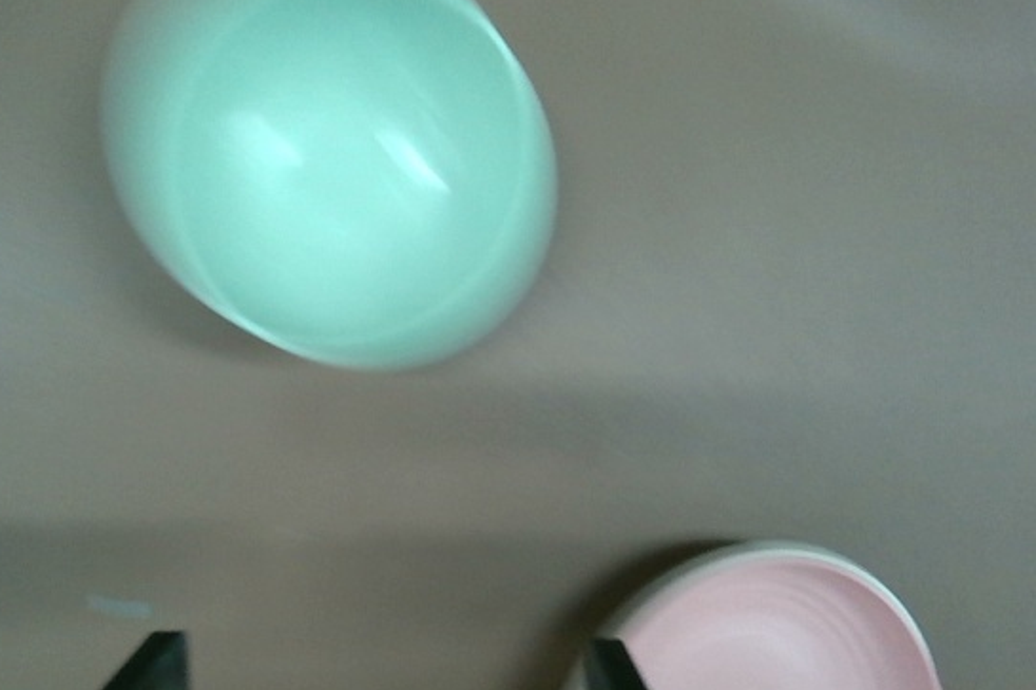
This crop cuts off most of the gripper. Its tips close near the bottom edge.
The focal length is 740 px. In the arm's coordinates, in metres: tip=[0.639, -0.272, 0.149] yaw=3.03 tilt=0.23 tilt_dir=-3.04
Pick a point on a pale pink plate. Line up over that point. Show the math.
Pale pink plate: at (772, 643)
Where the gripper would land: (331, 541)
Offset right in the picture ≈ 0.200 m
Offset up in the picture ≈ -0.059 m
Picture right, in the arm's axes = (cos(yaw), sin(yaw)) = (cos(3.03), sin(3.03)) = (-0.994, 0.111)
Picture up, in the arm's axes = (-sin(yaw), cos(yaw)) = (-0.111, -0.994)
Move = offset right × picture right + offset up × picture up = 0.200 × (-0.994, 0.111) + (-0.059) × (-0.111, -0.994) = (-0.192, 0.081) m
Target = tip + move = (0.639, -0.272) + (-0.192, 0.081) = (0.447, -0.191) m
Distance to move = √((-0.192)² + 0.081²) = 0.208 m
Lined up already (within 0.02 m)? 0.208 ≥ 0.02, so no
